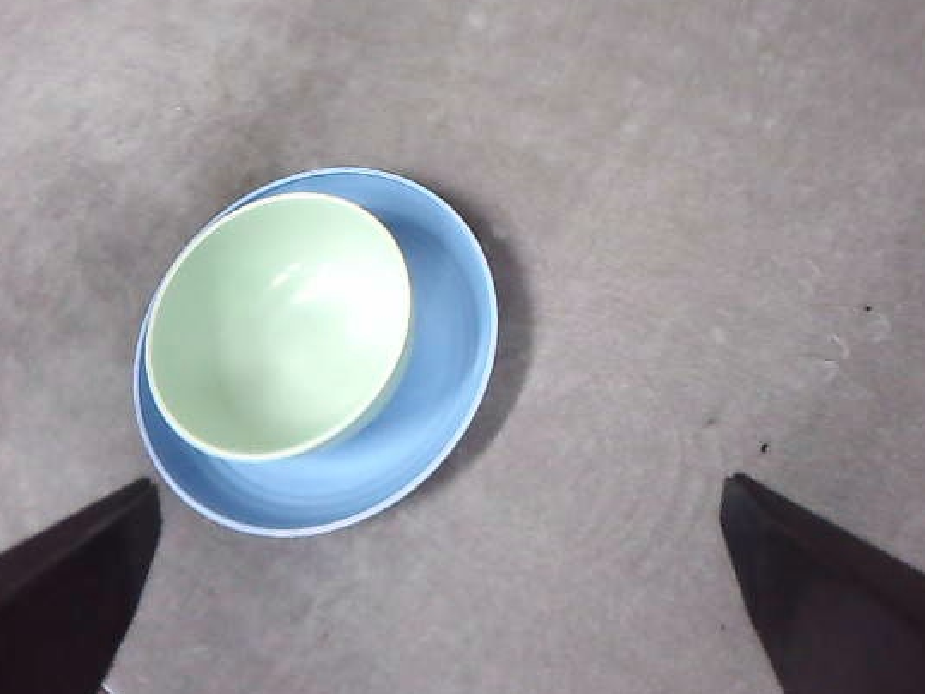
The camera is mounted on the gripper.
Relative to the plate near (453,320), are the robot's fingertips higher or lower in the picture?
Lower
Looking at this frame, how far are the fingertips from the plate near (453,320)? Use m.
Around 0.279 m
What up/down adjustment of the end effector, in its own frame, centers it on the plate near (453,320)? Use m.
0.075 m down
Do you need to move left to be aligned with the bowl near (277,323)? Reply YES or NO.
YES
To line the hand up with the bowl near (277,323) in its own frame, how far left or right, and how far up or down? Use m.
0.090 m left and 0.085 m down
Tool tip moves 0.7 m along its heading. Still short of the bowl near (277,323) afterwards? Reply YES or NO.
NO
